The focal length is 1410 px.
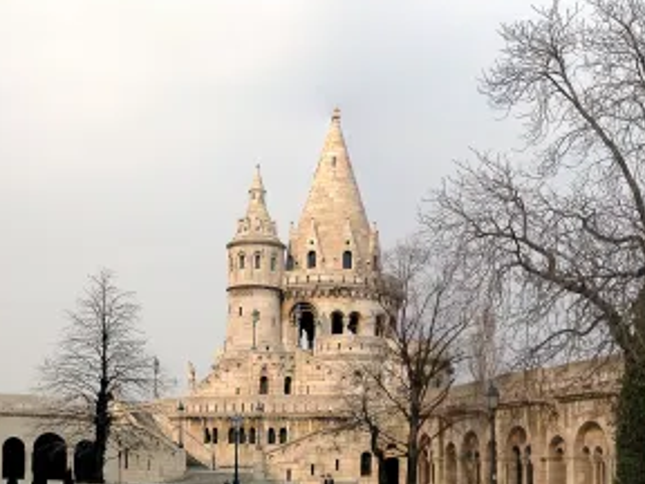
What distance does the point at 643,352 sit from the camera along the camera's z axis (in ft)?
82.3

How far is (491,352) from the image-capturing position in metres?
46.3

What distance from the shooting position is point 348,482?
6992 centimetres

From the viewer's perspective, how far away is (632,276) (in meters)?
24.3

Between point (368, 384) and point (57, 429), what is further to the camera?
point (57, 429)

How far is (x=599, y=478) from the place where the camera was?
3996 cm

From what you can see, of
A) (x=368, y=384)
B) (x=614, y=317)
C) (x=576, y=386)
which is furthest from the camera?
(x=368, y=384)

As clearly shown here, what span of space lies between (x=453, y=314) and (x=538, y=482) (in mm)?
6401

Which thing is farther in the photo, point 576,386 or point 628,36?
point 576,386

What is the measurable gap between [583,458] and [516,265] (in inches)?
635

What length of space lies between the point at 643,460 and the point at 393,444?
26.9 m

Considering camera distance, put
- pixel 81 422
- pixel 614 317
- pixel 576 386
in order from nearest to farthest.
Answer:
pixel 614 317 → pixel 576 386 → pixel 81 422

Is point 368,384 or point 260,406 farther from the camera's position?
point 260,406

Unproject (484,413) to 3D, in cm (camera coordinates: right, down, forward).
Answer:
(563, 596, 4878)

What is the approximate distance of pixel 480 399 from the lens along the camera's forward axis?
48.8 m

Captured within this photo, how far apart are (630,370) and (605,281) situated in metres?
2.45

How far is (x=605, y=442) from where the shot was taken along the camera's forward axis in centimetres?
3938

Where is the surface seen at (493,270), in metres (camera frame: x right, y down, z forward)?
(3.24, 0.53, 26.60)

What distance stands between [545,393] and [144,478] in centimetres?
3352

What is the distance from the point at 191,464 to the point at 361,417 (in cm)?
2726

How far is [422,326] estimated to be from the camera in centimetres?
4791

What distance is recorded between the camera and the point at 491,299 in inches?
1051

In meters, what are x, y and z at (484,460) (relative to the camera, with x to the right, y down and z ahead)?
(5.78, 7.80, 50.06)
